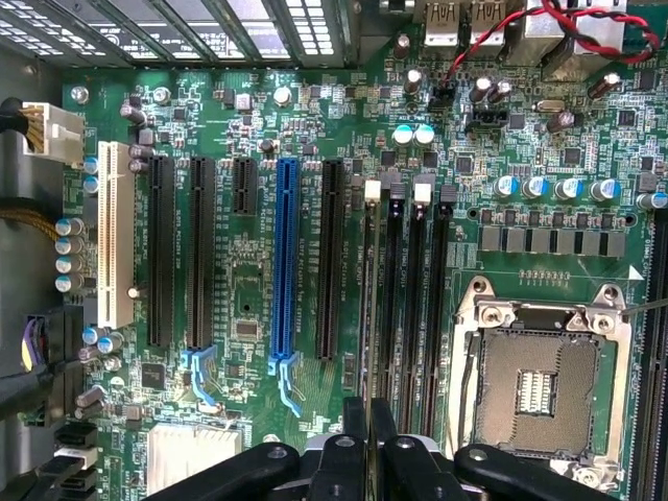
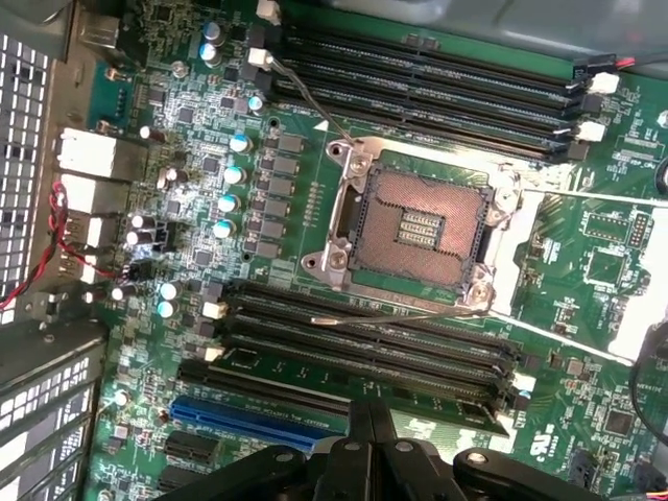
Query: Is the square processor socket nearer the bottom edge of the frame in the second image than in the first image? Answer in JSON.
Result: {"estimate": "no"}
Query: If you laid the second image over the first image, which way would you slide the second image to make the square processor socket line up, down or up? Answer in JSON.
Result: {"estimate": "down"}
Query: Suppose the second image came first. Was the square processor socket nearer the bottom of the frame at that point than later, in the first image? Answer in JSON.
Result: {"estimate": "no"}
